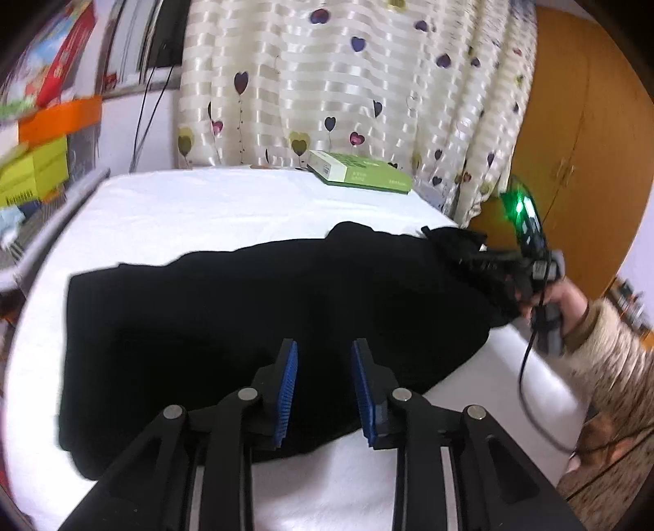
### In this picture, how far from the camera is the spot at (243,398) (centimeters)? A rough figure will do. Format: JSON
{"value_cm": 7}

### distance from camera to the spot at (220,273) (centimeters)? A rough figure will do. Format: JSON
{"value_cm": 22}

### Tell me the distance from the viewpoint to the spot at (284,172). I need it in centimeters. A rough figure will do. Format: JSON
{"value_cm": 51}

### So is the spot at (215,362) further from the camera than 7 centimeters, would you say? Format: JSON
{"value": true}

